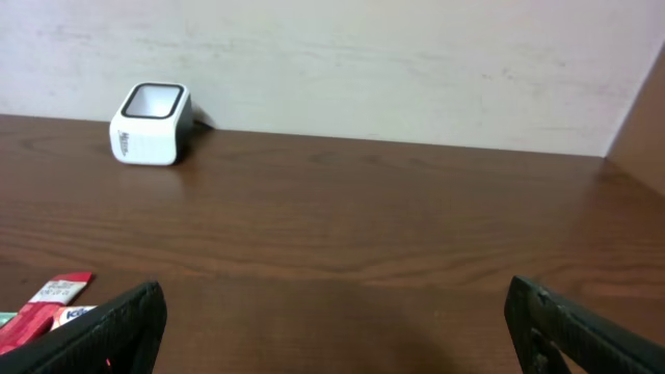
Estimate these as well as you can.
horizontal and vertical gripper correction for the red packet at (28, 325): 22.3 cm to the left, 12.5 cm down
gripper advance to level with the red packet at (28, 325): 10.8 cm
